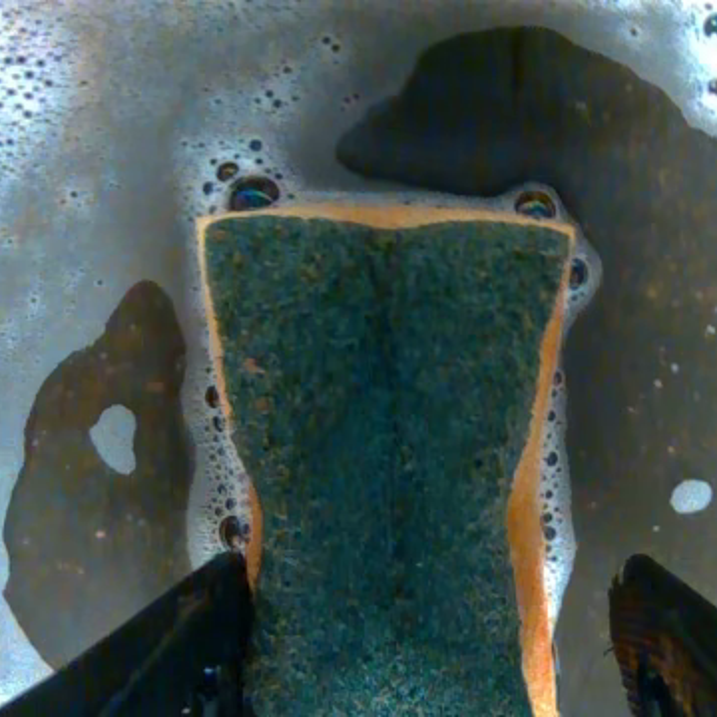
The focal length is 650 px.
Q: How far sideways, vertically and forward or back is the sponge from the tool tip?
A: 0.005m to the left; 0.042m up; 0.005m forward.
